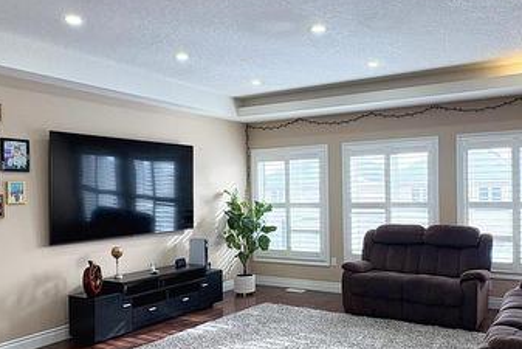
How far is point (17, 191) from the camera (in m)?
4.234
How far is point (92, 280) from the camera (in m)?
4.480
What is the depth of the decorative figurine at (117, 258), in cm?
493.8
